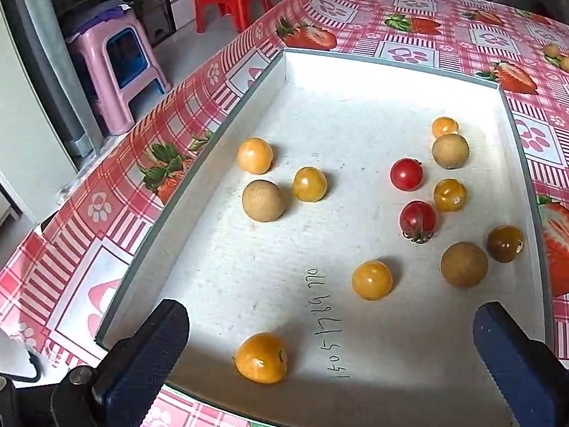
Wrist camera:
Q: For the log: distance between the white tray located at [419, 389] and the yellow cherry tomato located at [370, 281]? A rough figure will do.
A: 6 cm
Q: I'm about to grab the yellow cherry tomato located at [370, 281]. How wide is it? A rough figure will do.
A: 2 cm
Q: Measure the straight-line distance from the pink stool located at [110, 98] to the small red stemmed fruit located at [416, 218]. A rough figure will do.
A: 134 cm
